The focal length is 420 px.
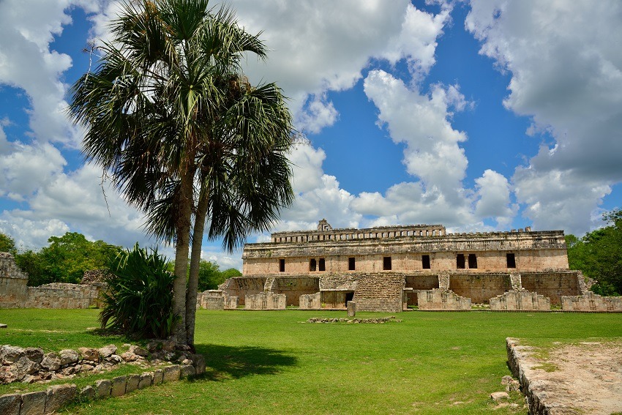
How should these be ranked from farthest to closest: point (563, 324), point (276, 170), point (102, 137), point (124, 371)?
1. point (563, 324)
2. point (276, 170)
3. point (102, 137)
4. point (124, 371)

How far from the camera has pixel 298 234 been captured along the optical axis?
39000 millimetres

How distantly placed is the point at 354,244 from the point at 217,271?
30.1m

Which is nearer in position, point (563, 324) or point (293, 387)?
point (293, 387)

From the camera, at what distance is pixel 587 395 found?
3.52 metres

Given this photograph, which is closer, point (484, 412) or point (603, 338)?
point (484, 412)

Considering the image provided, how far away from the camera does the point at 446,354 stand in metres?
8.43

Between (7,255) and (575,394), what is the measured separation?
22.1 meters

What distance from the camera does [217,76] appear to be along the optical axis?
7.79 meters

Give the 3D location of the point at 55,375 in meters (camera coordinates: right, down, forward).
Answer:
(-2.89, 1.90, 4.76)

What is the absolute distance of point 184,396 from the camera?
17.8ft

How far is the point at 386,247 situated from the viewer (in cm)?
3075

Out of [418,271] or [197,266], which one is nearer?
[197,266]

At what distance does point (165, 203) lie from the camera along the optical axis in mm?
8508

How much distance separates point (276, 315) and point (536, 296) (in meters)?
12.6

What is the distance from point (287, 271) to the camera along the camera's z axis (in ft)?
108

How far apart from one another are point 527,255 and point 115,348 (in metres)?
27.7

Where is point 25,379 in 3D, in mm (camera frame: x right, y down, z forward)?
(-3036, 1827, 4477)

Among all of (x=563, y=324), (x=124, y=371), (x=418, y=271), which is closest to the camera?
(x=124, y=371)

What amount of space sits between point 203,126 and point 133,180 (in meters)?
1.83

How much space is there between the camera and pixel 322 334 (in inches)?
472

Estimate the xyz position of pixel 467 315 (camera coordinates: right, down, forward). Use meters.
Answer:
(6.83, 4.68, 18.34)

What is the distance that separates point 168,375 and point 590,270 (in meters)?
33.9
